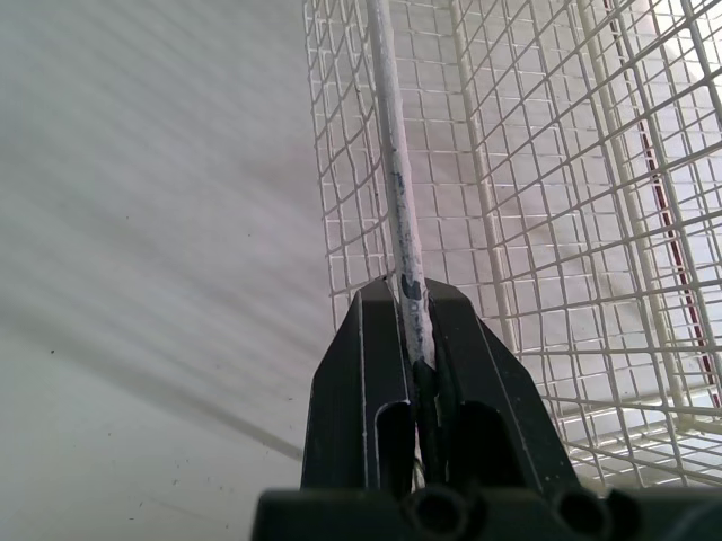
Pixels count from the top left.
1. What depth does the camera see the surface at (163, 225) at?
6.5 in
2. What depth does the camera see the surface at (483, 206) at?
7.8 in
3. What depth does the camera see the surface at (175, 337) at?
6.3 in
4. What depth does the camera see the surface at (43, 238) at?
6.1 in
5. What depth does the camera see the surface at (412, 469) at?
2.5 in
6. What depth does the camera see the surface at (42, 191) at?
6.2 in
